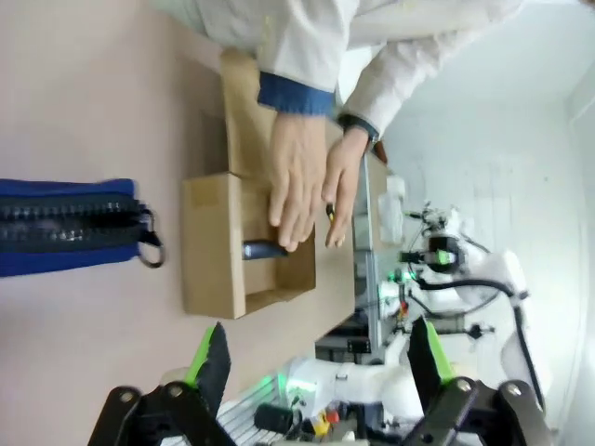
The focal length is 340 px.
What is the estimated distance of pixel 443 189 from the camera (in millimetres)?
3005

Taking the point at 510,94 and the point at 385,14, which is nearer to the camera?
the point at 385,14

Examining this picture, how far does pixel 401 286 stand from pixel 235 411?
58.91 inches

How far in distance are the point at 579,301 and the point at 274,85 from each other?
351.4 cm

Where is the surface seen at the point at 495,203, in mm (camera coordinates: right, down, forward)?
(1846, -237, 2788)

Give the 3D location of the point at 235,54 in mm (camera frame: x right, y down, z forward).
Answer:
(-92, -255, 442)

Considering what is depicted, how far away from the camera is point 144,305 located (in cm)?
37.2

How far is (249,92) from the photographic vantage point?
1.557 feet

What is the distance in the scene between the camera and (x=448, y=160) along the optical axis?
2962 mm

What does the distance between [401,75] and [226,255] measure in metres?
0.472

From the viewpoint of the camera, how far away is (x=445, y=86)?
2.570 meters

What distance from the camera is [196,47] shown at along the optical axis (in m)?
0.471

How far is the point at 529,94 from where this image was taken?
93.37 inches

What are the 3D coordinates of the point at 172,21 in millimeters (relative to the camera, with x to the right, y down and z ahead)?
(-192, -314, 420)

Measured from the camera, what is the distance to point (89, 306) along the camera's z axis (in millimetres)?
304

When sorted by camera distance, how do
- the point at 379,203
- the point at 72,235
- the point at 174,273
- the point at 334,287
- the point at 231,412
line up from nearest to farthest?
the point at 72,235, the point at 174,273, the point at 231,412, the point at 334,287, the point at 379,203

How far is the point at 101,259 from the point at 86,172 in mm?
127

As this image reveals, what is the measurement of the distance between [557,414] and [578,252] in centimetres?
177.1

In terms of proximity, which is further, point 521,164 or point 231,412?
point 521,164

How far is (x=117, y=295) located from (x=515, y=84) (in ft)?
10.263

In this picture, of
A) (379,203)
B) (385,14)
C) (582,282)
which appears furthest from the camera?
(582,282)

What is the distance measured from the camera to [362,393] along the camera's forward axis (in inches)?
32.65

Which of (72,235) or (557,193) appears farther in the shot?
(557,193)
